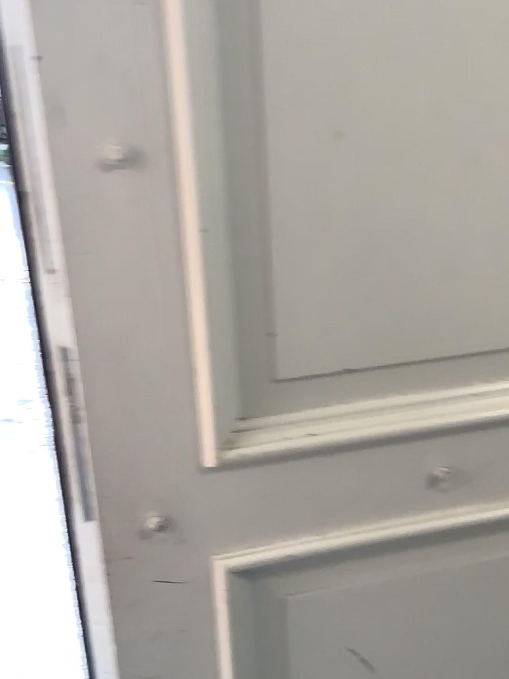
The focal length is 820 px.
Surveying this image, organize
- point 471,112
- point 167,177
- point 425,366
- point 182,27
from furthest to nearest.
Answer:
point 425,366 > point 471,112 > point 167,177 > point 182,27

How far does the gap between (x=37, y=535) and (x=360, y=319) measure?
2.31 metres

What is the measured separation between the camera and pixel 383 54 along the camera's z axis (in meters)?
0.82

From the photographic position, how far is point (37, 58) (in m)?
0.76

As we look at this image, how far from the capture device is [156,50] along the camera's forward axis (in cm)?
76

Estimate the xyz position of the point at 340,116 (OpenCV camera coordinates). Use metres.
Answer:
(0.09, -0.23, 0.83)

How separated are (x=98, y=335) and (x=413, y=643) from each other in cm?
61

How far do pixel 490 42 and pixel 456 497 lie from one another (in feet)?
1.75

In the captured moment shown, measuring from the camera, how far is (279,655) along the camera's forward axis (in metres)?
1.06

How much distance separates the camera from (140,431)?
0.89 meters

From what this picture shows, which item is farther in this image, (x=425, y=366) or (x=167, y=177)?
(x=425, y=366)

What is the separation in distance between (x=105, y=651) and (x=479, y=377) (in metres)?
0.56

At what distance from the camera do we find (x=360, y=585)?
1.04 meters

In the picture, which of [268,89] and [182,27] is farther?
[268,89]

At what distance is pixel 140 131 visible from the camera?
2.58 ft

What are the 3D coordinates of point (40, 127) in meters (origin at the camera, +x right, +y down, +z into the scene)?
(-0.21, -0.20, 0.79)

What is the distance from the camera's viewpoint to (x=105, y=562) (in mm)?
947

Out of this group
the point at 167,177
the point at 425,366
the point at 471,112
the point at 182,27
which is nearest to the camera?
the point at 182,27

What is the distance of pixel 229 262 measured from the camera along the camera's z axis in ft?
2.84

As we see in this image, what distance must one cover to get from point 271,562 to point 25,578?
1.93 meters

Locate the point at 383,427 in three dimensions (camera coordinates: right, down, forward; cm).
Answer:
(15, 10, 95)

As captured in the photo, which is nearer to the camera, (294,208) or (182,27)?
(182,27)

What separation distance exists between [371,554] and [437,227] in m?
0.42
